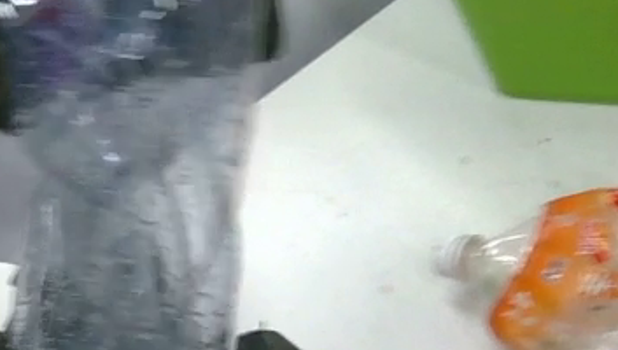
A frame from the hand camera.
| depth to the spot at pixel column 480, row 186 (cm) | 59 |
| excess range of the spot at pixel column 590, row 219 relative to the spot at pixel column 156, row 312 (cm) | 34 |
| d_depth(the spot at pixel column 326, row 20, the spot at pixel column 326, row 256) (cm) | 21 |
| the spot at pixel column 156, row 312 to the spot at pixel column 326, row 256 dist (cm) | 48 |
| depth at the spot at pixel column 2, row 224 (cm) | 78 |
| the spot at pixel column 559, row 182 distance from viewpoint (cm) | 56 |
